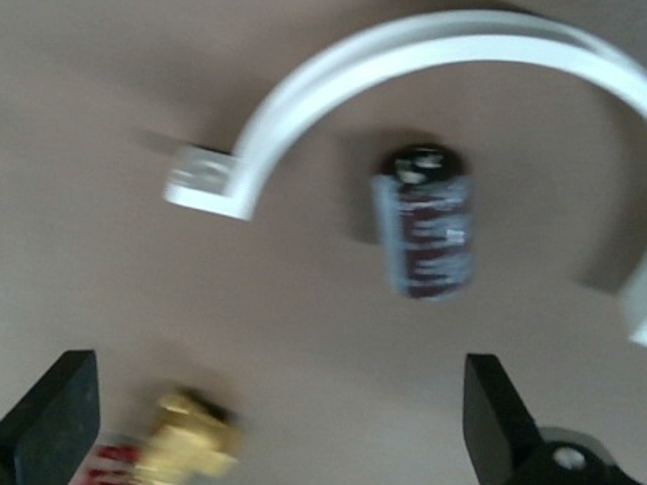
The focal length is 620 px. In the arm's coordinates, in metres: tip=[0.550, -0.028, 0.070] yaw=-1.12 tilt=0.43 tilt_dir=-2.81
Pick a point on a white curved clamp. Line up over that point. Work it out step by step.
White curved clamp: pixel (209, 180)
Where the gripper would land: (302, 211)
Offset right in the picture ≈ -0.028 m
Offset up in the picture ≈ 0.025 m
Picture right, in the arm's axes = (cos(yaw), sin(yaw)) = (cos(-1.12), sin(-1.12)) = (0.436, -0.900)
Picture up, in the arm's axes = (-sin(yaw), cos(yaw)) = (0.900, 0.436)
Move = offset right × picture right + offset up × picture up = -0.028 × (0.436, -0.900) + 0.025 × (0.900, 0.436) = (0.010, 0.036) m
Goal = tip + move = (0.550, -0.028) + (0.010, 0.036) = (0.560, 0.008) m
Length of the move = √(0.010² + 0.036²) = 0.037 m
Lined up already (within 0.02 m)? 0.037 ≥ 0.02, so no
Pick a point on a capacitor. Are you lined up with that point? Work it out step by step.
Capacitor: pixel (423, 183)
Where the gripper would land: (302, 211)
Offset right in the picture ≈ 0.041 m
Offset up in the picture ≈ 0.028 m
Picture right, in the arm's axes = (cos(yaw), sin(yaw)) = (cos(-1.12), sin(-1.12)) = (0.436, -0.900)
Picture up, in the arm's axes = (-sin(yaw), cos(yaw)) = (0.900, 0.436)
Move = offset right × picture right + offset up × picture up = 0.041 × (0.436, -0.900) + 0.028 × (0.900, 0.436) = (0.043, -0.025) m
Goal = tip + move = (0.550, -0.028) + (0.043, -0.025) = (0.593, -0.053) m
Length of the move = √(0.043² + (-0.025)²) = 0.050 m
Lined up (within 0.02 m)? 0.050 ≥ 0.02, so no
